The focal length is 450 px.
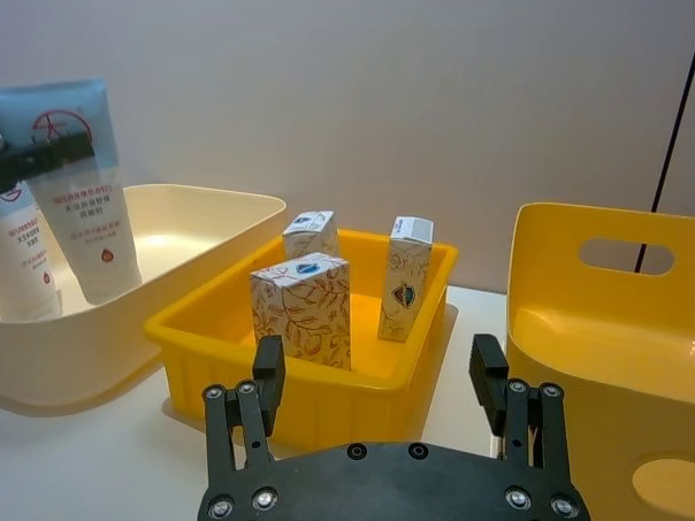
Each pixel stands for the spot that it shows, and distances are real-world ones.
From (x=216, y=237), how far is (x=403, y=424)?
1.371 ft

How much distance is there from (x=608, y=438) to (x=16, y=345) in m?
0.34

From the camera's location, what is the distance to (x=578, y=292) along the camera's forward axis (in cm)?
44.6

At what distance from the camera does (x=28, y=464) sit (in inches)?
11.15

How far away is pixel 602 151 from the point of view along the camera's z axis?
0.43 metres

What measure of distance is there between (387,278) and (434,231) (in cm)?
15.8

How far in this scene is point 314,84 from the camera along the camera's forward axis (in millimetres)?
510

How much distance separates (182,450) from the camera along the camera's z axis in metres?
0.30

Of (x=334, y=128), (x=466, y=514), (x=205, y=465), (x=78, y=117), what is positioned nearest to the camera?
(x=466, y=514)

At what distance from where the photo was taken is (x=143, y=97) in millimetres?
600

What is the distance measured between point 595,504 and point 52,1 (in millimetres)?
786

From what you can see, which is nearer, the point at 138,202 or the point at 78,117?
the point at 78,117

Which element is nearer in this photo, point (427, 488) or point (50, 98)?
point (427, 488)

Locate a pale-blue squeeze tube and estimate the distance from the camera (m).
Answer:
(78, 189), 0.336 m

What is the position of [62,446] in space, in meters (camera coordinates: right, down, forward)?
(-0.187, 0.123, 0.296)

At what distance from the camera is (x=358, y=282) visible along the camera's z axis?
494 millimetres

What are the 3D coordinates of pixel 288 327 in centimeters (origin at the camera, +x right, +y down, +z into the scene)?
(-3.9, 4.4, 29.9)

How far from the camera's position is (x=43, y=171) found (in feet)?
0.98
